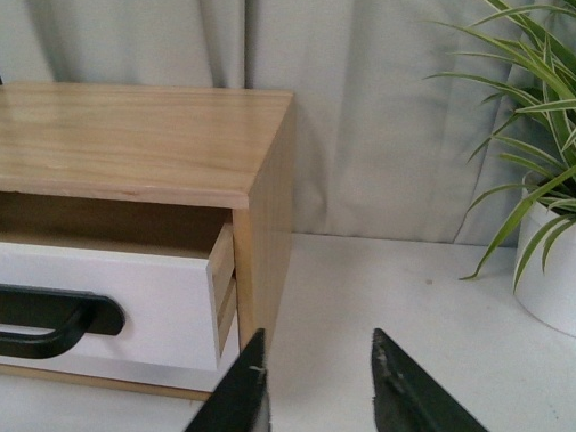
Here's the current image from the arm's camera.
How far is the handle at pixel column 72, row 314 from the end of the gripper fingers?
7.8in
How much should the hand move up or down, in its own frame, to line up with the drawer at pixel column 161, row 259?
down by 2.6in
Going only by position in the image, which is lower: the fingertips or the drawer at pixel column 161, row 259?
the fingertips
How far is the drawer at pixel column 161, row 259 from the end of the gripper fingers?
6.4in
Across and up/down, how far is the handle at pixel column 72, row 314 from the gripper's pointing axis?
left by 4.8in and down by 3.8in
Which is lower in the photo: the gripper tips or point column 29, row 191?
the gripper tips
